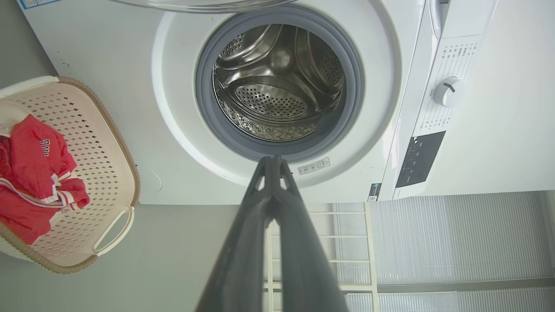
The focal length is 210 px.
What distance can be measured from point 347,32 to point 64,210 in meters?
0.62

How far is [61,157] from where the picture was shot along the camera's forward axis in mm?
438

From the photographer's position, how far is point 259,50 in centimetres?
74.3

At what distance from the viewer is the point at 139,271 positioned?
678 millimetres

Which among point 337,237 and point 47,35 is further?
point 337,237

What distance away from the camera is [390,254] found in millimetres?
2131

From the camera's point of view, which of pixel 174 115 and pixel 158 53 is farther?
pixel 174 115

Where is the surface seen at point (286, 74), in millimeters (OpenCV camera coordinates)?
(43, -287, 797)

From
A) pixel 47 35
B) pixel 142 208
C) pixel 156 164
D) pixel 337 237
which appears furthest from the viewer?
pixel 337 237

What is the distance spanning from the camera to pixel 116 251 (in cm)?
59.8

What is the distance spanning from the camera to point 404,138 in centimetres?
47.0

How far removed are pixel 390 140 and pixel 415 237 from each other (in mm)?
2166

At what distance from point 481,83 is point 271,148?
0.47m

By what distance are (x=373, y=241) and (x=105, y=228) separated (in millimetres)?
2339

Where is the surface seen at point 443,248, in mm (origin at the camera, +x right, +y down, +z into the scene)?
(1547, 899, 1897)

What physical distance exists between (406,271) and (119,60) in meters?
2.72

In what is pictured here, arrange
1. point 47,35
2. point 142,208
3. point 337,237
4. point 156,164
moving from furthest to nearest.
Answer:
point 337,237 → point 142,208 → point 156,164 → point 47,35

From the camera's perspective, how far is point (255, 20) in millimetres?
373

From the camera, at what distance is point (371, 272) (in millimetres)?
2088

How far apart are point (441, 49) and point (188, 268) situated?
1163 mm

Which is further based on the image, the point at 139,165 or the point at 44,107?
the point at 139,165

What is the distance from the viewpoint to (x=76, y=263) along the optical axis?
34.8 cm

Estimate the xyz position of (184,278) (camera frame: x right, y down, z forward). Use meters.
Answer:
(-0.404, 0.567, 0.930)
